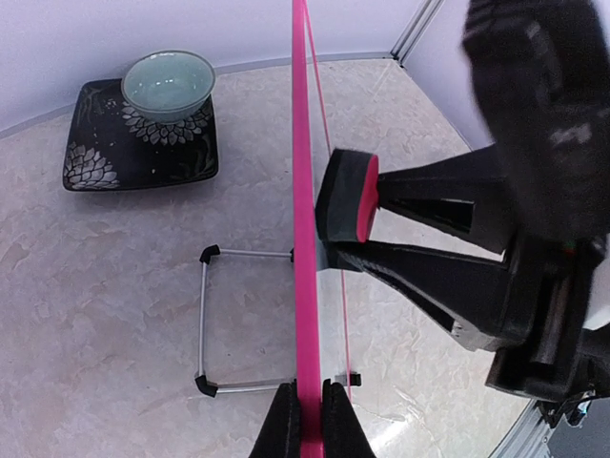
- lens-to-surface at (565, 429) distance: 15 inches
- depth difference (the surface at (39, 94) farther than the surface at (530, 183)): 12 inches
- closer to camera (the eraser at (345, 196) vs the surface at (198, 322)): the eraser at (345, 196)
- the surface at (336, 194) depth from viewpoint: 5 inches
